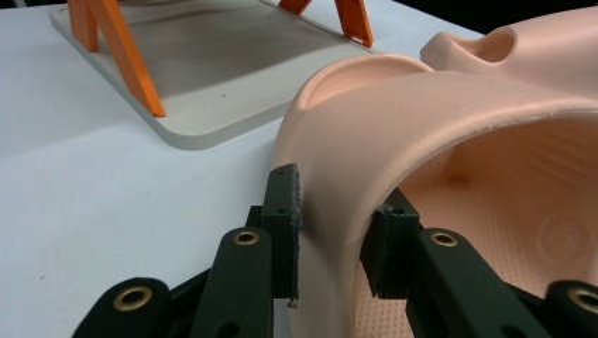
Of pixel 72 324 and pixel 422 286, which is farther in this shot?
pixel 72 324

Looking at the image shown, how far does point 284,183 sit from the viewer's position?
0.091m

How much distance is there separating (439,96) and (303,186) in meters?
0.049

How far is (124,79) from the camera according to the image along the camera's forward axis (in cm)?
20.1

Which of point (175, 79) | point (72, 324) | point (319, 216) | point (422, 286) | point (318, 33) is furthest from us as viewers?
point (318, 33)

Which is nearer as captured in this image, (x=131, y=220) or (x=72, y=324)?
(x=72, y=324)

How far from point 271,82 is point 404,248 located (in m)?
0.208

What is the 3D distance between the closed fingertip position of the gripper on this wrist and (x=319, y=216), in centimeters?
2.5

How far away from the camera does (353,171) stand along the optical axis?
0.272ft

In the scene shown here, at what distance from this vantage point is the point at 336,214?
8.3cm

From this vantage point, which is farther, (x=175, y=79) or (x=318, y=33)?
(x=318, y=33)

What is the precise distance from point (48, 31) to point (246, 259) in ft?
1.133

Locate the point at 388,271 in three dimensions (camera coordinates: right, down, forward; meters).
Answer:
(0.022, 0.025, 0.074)

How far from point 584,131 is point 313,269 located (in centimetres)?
9.8

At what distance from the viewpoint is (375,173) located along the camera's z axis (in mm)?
76

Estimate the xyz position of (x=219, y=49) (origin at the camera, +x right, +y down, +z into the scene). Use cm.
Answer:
(-7.4, -11.1, 28.2)

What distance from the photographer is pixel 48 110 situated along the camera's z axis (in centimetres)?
20.2

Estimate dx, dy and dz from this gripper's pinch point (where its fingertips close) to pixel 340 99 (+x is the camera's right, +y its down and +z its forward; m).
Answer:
(0.007, -0.035, 0.008)

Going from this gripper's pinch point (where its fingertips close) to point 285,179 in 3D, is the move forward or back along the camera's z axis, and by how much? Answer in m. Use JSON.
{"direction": "back", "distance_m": 0.020}

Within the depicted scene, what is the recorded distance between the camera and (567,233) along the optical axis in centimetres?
11.8

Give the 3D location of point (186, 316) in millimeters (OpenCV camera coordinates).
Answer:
(-24, 31, 65)

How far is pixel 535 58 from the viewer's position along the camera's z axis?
0.713ft

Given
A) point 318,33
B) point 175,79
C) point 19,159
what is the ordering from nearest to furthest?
point 19,159, point 175,79, point 318,33

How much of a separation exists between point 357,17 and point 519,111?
0.289m

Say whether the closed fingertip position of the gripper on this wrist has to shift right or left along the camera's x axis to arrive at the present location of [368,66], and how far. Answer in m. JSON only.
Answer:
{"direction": "right", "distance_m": 0.029}

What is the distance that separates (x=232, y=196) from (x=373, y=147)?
10.7 cm

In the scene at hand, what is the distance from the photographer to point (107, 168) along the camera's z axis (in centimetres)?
17.2
